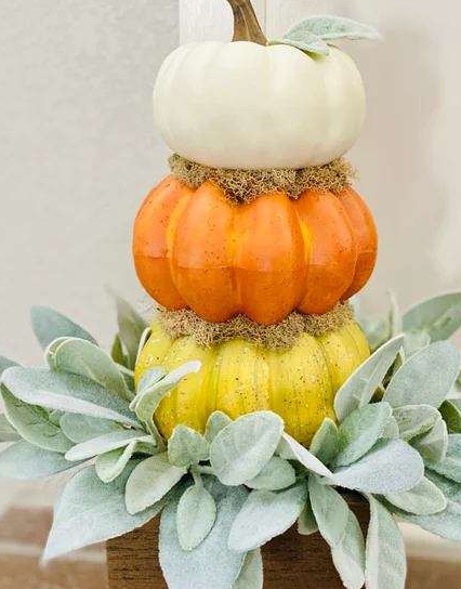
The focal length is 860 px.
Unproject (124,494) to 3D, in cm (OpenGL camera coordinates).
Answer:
(-7, -12, -53)

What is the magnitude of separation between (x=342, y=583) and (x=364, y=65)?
411mm

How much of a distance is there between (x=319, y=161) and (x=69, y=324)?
9.3 inches

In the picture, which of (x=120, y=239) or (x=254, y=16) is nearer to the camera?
(x=254, y=16)

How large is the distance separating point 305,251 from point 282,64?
0.12m

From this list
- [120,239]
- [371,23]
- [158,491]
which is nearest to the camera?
[158,491]

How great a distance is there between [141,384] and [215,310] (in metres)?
0.07

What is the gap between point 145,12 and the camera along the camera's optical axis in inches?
29.6

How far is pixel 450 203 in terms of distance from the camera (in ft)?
2.41

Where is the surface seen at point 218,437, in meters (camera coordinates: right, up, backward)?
(-0.01, -0.09, -0.51)

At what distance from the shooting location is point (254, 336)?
21.9 inches

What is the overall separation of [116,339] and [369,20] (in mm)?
328

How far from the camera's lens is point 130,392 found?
609 millimetres

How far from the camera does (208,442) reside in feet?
1.77

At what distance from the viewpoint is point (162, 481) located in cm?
53

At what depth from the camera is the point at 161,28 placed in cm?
75

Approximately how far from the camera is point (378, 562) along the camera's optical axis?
501 millimetres

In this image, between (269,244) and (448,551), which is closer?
(269,244)

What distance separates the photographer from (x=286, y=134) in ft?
1.72

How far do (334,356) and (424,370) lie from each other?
60mm

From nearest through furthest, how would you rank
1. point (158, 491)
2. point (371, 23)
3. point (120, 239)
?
point (158, 491)
point (371, 23)
point (120, 239)

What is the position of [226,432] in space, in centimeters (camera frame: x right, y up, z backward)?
(0, -8, -51)

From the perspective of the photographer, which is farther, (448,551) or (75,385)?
(448,551)
